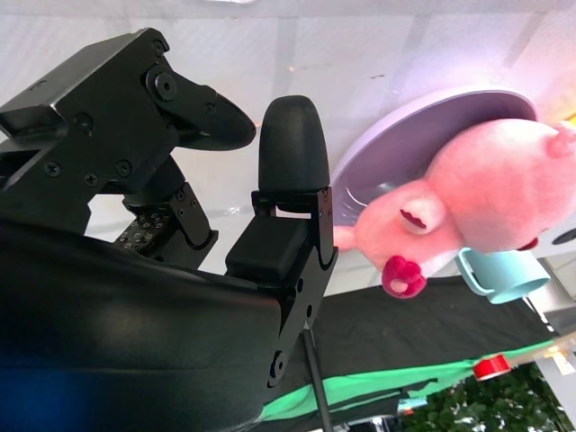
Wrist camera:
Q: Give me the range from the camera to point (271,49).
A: Approximately 21.3cm.
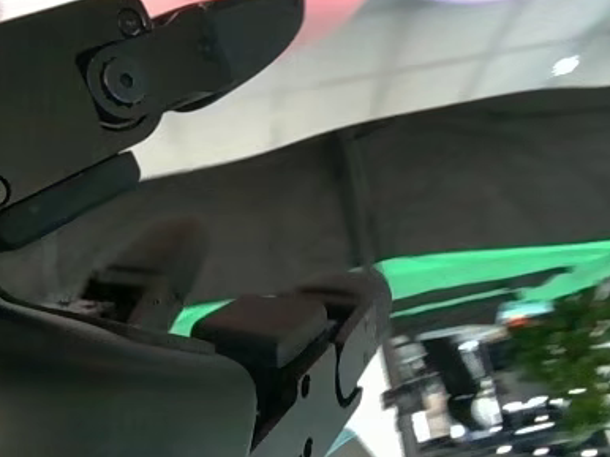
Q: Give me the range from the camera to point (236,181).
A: Approximately 96.6cm.
